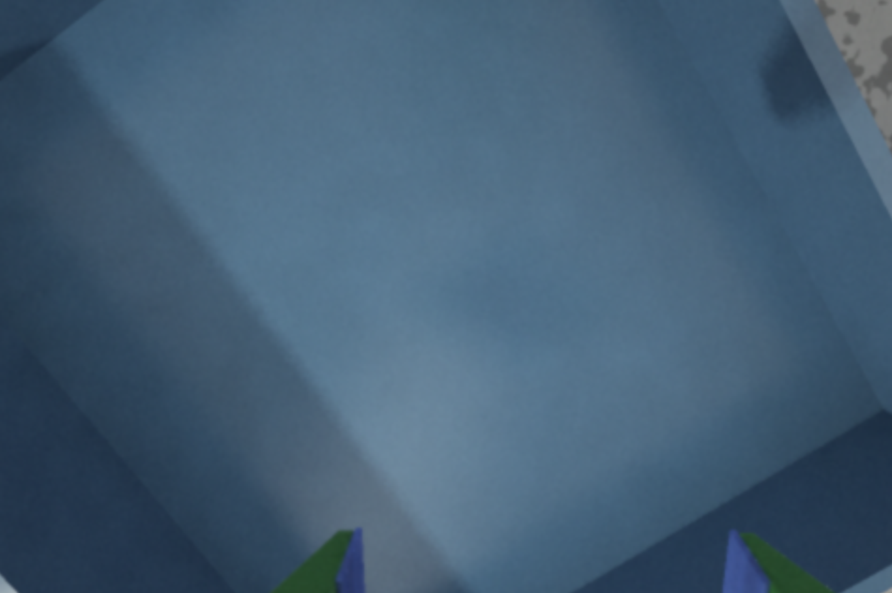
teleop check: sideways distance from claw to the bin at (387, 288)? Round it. 5 cm left
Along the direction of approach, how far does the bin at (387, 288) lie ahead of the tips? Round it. 14 cm
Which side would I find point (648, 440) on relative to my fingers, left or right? right
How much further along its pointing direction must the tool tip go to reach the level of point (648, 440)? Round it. 13 cm
